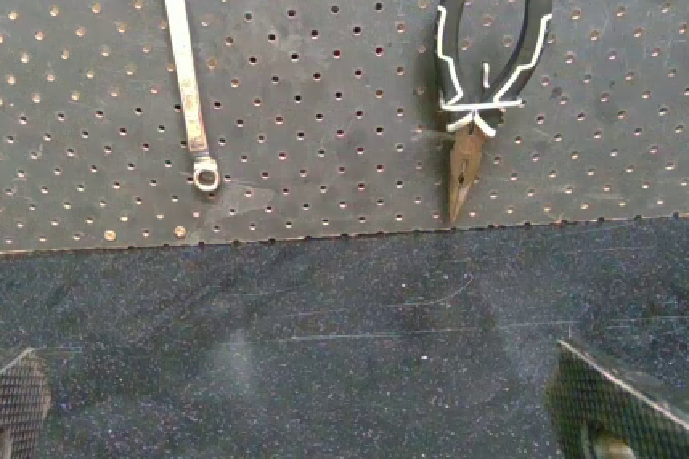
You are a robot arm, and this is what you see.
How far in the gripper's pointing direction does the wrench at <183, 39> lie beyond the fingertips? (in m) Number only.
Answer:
0.247
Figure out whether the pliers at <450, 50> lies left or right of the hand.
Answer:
right
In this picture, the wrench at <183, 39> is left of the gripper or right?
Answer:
left
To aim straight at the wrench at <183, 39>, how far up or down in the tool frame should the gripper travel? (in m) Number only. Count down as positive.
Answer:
-0.012
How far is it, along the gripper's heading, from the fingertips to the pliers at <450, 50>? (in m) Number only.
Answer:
0.227
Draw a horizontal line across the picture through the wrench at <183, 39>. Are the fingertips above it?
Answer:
no
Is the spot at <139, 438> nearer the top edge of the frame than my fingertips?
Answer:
no
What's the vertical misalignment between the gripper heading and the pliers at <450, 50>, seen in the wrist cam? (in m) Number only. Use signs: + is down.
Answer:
-0.012
